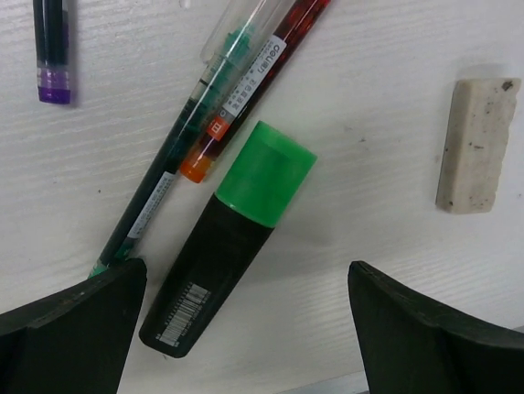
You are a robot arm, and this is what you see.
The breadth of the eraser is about 1 in.
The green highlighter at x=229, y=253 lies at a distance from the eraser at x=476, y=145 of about 4 in.
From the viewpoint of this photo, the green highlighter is 5 in away.
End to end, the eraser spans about 2 in.
